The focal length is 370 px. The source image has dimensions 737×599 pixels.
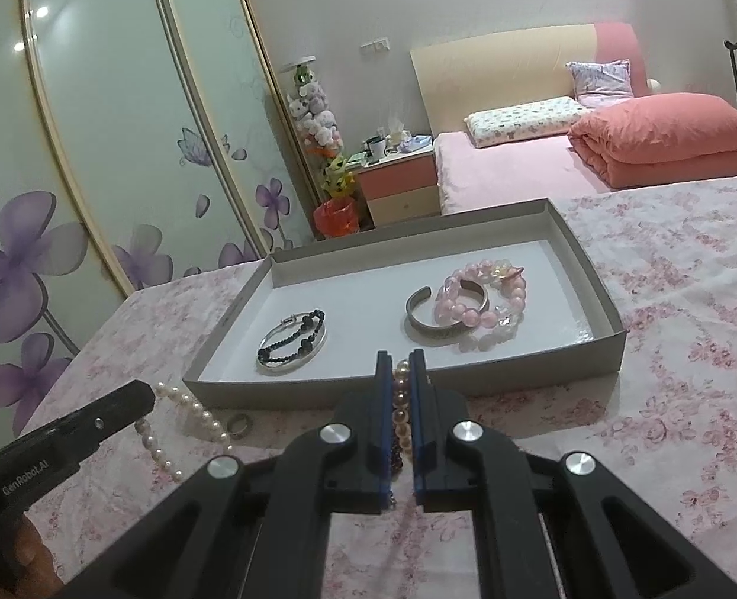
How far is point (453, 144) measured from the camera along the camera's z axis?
179.7 cm

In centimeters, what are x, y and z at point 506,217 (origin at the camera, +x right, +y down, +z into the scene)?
(14.0, -8.3, 34.7)

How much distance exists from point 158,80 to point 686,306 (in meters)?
1.70

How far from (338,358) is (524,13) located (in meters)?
2.31

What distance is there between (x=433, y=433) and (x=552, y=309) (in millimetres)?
214

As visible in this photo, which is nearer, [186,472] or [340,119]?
[186,472]

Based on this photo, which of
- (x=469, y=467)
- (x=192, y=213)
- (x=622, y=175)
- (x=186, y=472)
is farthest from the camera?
(x=192, y=213)

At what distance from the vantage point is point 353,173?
199.9 cm

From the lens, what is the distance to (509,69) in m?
1.69

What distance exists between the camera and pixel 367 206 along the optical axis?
2210mm

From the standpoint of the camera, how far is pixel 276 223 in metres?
1.93

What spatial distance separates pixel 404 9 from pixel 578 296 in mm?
2200

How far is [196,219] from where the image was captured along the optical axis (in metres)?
1.35

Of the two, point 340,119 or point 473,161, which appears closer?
point 473,161

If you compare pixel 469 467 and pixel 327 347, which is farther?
pixel 327 347

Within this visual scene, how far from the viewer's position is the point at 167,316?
480mm

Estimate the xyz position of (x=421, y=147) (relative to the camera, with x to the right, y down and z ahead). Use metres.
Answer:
(0.290, -0.852, 1.898)

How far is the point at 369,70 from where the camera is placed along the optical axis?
190.2 cm

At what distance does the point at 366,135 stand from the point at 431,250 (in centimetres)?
203.6

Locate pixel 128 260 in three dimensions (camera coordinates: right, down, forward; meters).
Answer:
(-0.787, -0.111, 0.997)

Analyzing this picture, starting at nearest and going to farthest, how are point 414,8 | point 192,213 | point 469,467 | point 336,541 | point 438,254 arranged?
point 469,467
point 336,541
point 438,254
point 192,213
point 414,8

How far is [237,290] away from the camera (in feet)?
1.53

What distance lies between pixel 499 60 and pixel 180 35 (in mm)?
1718
